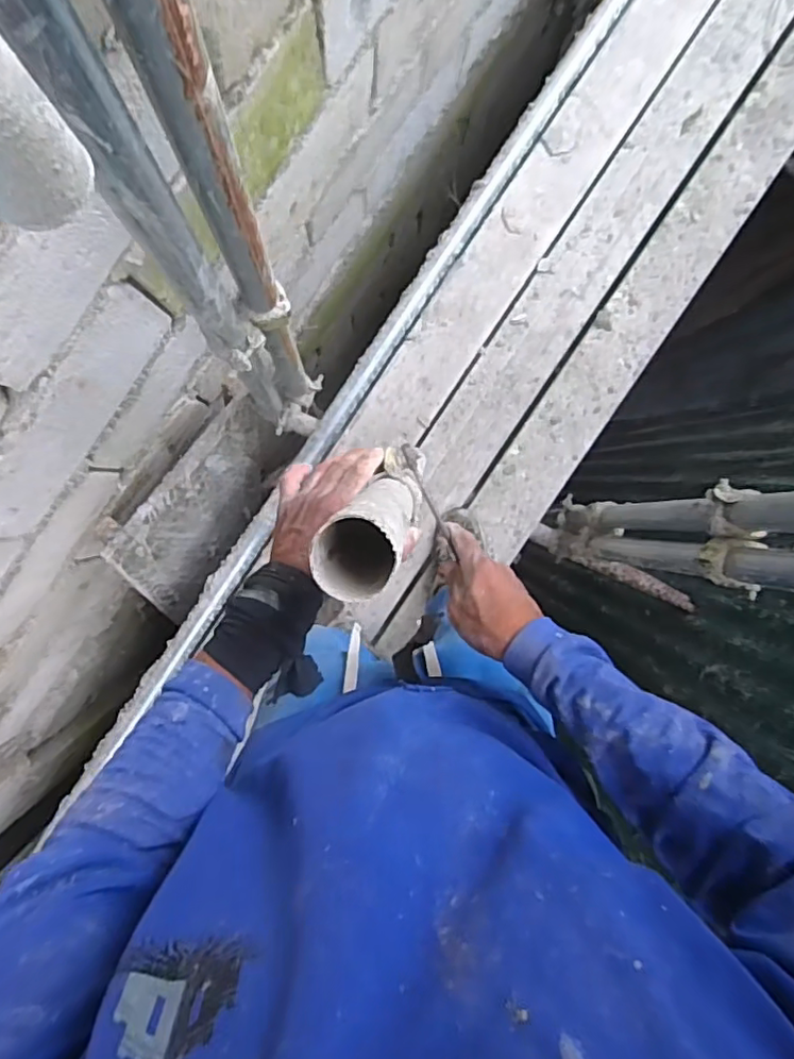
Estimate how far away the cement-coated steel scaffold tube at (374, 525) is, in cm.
45.5
